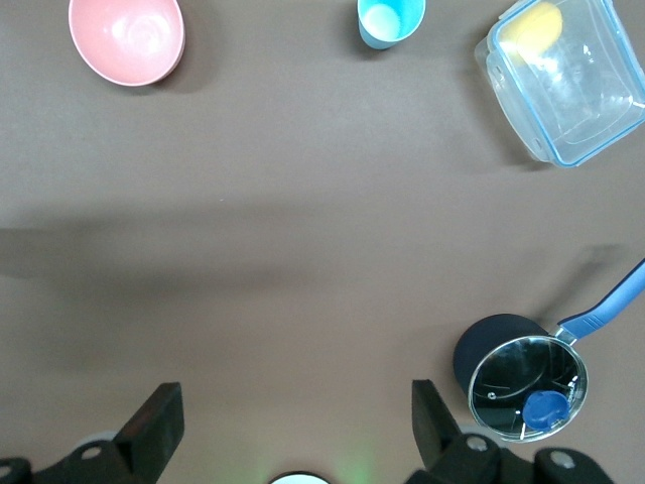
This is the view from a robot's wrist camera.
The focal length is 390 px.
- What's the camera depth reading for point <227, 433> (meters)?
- around 0.674 m
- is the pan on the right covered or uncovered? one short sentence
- It's covered with a glass lid.
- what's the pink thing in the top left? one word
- Bowl
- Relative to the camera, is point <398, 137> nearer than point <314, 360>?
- yes
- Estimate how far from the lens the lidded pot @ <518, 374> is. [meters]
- around 0.597 m
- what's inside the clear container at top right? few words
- a yellow object
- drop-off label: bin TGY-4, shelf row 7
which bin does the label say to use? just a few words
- bin TGY-4
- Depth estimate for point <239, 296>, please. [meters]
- around 0.613 m
